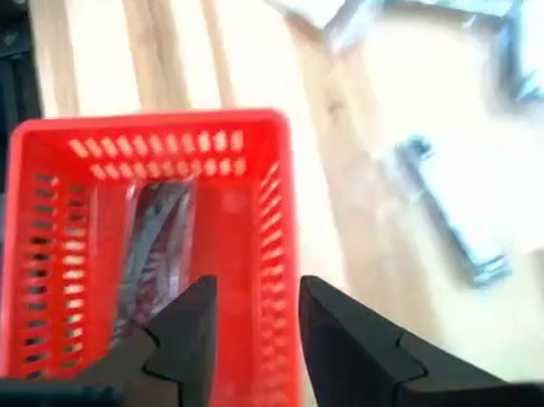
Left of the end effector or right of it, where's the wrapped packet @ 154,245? left
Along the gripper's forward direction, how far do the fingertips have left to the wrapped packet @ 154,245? 3.8 in
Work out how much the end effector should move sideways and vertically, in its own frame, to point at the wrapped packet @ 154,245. left: 1.7 in, down: 1.2 in
